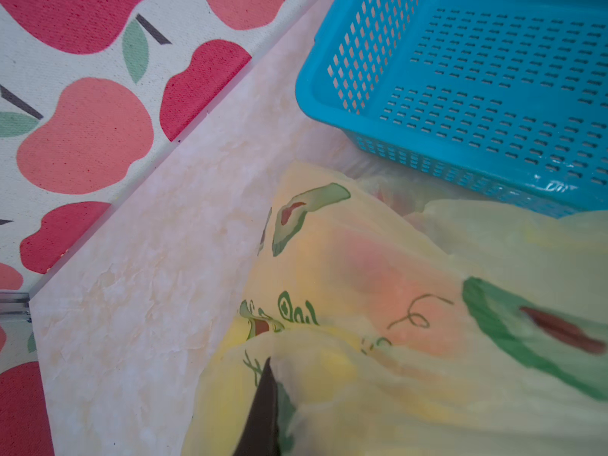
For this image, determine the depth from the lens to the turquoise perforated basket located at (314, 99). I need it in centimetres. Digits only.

20.8

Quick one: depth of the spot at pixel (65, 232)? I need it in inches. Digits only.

15.8

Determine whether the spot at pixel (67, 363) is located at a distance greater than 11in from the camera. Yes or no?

yes

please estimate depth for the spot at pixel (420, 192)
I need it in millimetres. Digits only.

270

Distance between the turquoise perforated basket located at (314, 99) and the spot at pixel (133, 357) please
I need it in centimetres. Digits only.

36.7

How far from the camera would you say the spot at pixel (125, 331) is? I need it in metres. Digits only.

0.332

